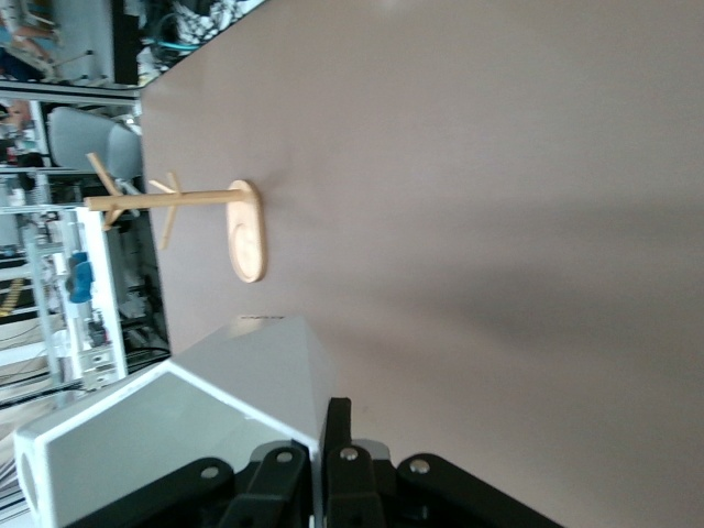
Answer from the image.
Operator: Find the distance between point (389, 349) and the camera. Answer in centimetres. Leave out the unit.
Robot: 63.0
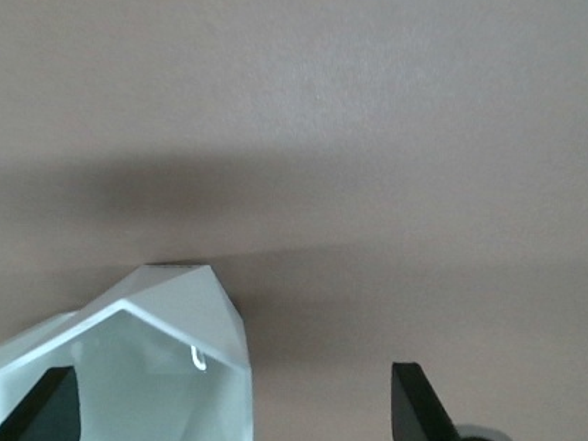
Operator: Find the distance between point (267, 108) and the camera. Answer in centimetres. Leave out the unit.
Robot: 25.8
